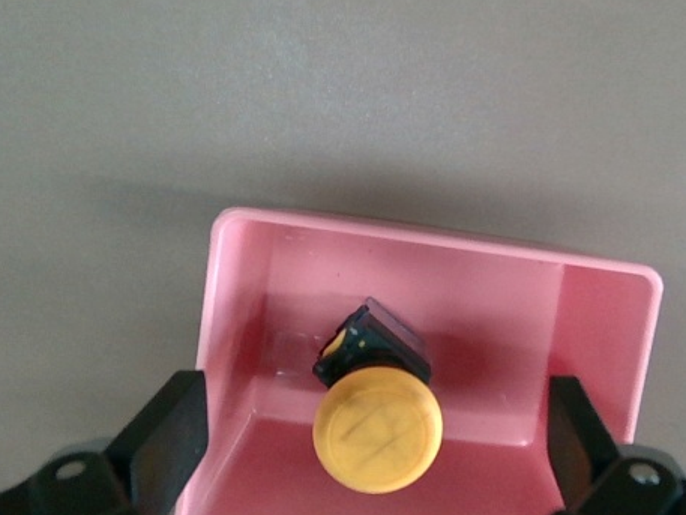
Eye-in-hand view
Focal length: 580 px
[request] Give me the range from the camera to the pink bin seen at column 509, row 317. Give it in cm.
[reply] 25.6 cm
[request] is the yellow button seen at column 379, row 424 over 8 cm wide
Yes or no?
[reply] no
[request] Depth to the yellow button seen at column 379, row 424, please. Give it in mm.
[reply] 173 mm
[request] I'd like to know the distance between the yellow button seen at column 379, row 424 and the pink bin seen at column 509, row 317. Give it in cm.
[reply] 9.8 cm
